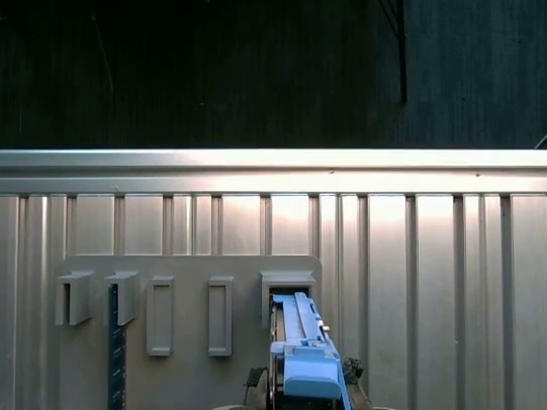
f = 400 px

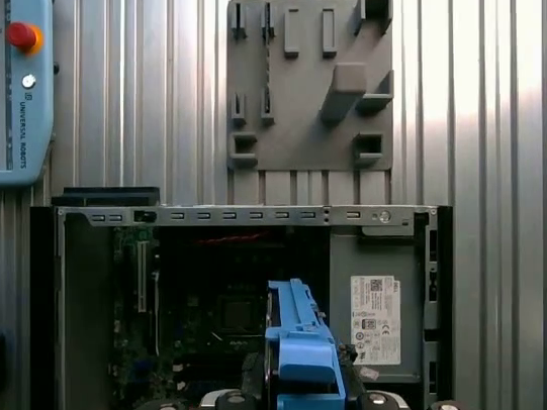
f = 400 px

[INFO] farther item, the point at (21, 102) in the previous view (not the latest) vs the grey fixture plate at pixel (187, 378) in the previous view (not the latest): The point at (21, 102) in the previous view (not the latest)
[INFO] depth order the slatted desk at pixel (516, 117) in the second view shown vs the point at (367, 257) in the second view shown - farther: The slatted desk at pixel (516, 117) in the second view shown
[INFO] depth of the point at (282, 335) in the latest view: 144 millimeters
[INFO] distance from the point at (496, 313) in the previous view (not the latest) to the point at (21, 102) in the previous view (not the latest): 1281 millimeters
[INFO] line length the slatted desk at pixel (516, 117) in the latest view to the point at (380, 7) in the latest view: 219 millimeters
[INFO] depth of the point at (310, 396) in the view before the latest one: 124 millimeters
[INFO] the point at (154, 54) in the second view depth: 516 millimeters
